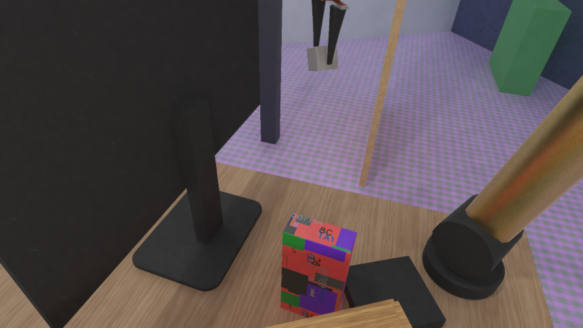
Camera distance of the box seen at <395, 286>? -> 57.0 cm.
is the cube seen at <320, 58> further away than 100 cm from cam
(yes/no) -> no
whether the spot at pixel <425, 94> is farther from the viewer than the monitor seen at <121, 141>
(yes/no) -> yes
distance the cube seen at <320, 58> and the monitor seen at <121, 141> -> roughly 40.8 cm
Calculate the distance from the box seen at <395, 286> to the spot at pixel <202, 259>. -> Close to 32.7 cm.
